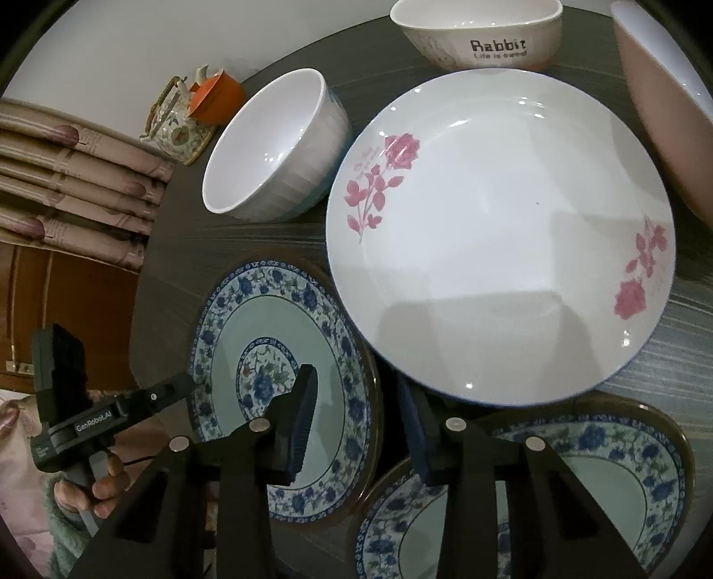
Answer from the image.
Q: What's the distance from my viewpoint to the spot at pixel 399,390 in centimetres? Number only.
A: 10.6
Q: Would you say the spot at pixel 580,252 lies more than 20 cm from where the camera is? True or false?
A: False
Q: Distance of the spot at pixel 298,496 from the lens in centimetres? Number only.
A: 14.1
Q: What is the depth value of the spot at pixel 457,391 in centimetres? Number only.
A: 9.1
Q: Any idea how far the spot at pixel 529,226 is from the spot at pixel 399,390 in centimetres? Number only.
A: 9.6
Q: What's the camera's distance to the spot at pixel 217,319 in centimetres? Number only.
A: 20.6
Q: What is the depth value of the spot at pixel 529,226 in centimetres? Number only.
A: 10.7
